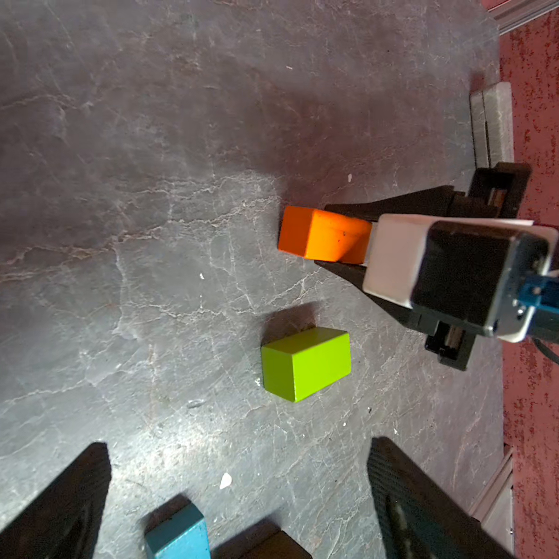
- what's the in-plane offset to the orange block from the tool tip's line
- Right: 5.1 cm and up: 1.9 cm.
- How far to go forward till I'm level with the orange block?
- ~13.0 cm.
